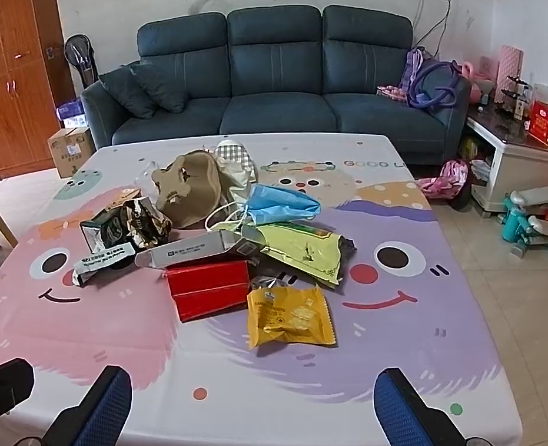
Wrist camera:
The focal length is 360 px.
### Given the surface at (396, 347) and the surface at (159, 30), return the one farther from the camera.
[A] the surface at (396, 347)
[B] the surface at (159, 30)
[B] the surface at (159, 30)

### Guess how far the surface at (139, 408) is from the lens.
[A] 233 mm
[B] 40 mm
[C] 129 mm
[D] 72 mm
[A] 233 mm

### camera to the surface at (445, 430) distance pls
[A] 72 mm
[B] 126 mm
[A] 72 mm

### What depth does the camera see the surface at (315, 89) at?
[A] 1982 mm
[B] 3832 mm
[A] 1982 mm

